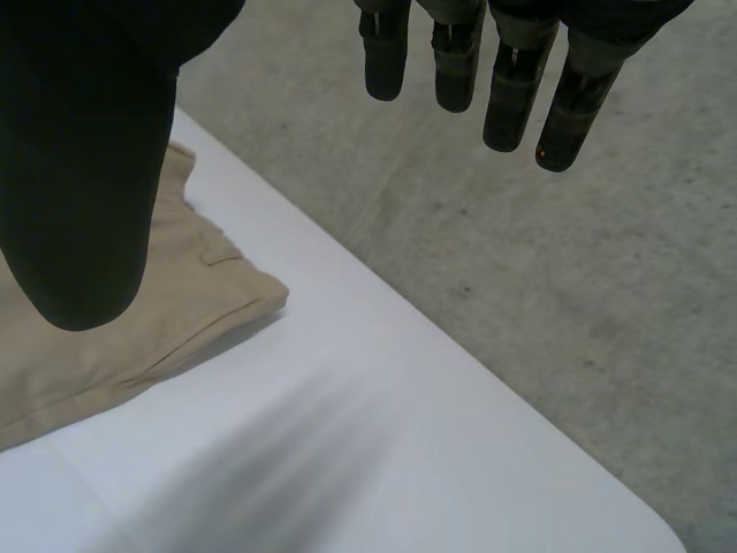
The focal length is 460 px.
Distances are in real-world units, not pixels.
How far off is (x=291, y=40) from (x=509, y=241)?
49.4cm

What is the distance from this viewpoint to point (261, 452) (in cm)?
35.4

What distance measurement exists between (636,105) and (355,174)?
0.409 meters

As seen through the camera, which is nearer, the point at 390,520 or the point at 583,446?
the point at 390,520

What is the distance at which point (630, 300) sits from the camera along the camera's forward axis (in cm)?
61.3

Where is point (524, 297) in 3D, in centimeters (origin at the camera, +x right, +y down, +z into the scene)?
(23.7, 3.7, 67.2)

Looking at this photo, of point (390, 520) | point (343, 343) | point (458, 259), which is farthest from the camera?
point (458, 259)

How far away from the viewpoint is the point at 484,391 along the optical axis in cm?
63.5

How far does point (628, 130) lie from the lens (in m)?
0.583

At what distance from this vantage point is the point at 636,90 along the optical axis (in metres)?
0.573

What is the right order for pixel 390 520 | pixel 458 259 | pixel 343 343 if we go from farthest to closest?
pixel 458 259 → pixel 343 343 → pixel 390 520

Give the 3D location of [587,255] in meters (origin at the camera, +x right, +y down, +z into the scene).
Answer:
(0.310, -0.024, 0.626)

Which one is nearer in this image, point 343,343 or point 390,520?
point 390,520

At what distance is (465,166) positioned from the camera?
678 millimetres

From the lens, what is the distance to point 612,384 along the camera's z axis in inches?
25.19

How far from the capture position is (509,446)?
0.550 m

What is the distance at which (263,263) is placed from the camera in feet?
1.978

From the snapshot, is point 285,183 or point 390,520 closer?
point 390,520

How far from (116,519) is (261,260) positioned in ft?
1.258

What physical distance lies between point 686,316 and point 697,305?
0.018 m

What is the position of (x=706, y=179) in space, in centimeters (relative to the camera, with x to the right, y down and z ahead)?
(42.4, -11.6, 55.7)

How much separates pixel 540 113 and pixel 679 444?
0.492 meters

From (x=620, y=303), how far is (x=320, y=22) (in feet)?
2.068
